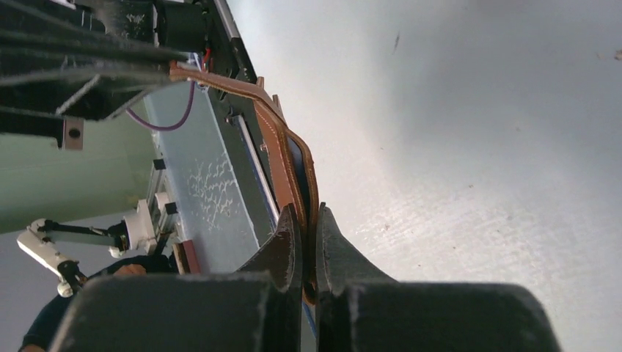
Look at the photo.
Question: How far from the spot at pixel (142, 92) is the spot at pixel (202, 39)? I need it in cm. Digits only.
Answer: 30.3

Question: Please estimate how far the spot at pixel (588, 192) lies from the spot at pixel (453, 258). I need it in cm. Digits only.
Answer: 8.3

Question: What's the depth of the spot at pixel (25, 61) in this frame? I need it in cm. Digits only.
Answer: 12.7

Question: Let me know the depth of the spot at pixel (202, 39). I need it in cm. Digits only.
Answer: 42.3

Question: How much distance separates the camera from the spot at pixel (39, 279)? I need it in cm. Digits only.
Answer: 145.8

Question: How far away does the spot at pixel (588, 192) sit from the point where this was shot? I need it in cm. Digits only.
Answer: 14.3

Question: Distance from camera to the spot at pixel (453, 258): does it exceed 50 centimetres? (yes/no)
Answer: No.

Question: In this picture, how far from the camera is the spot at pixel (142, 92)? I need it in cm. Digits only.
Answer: 16.2

